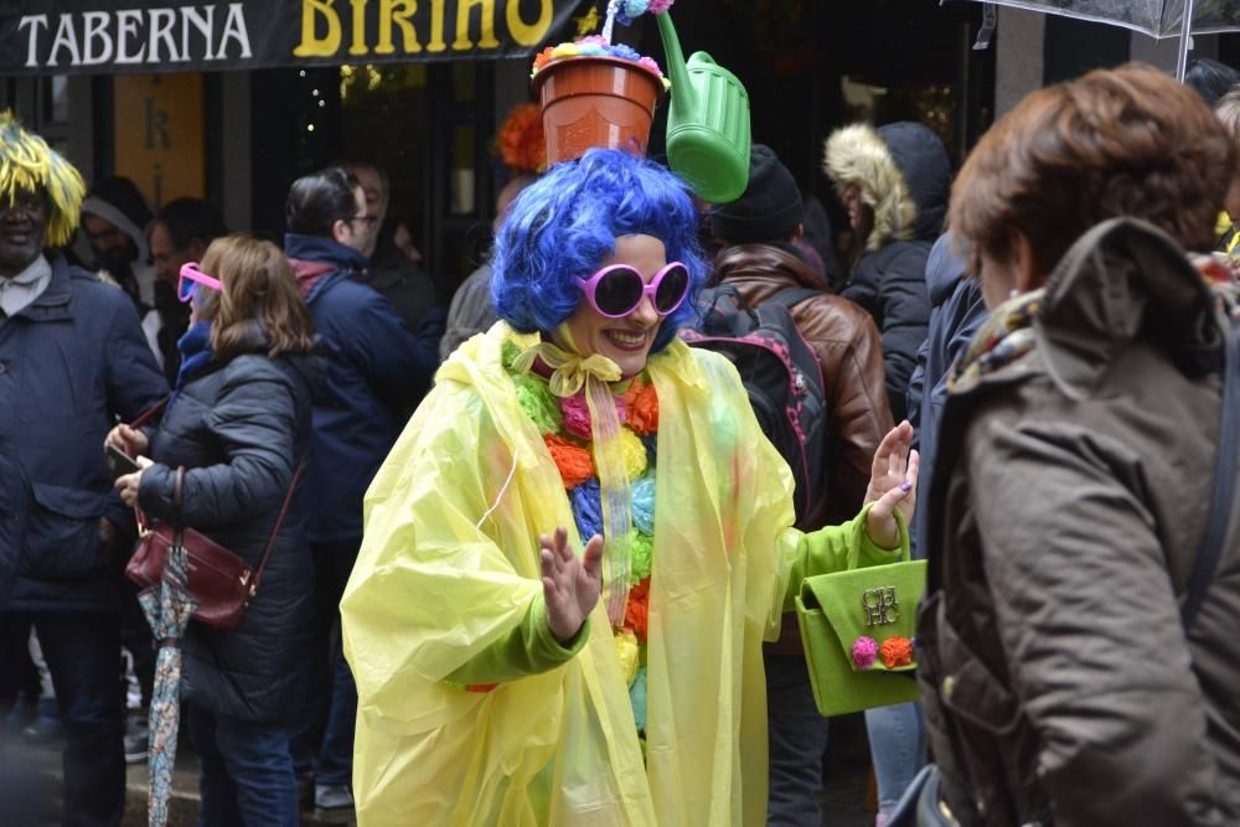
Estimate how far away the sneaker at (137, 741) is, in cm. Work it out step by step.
Edge pixels: (136, 712), (136, 763)
True span parallel to the image plane ≈ 19.5 cm
Apparent span = 763 − 712 = 51 px
Focal length ≈ 1780 px
Distance = focal length × true span ÷ apparent span = 1780 × 19.5 ÷ 51 = 680.6 cm
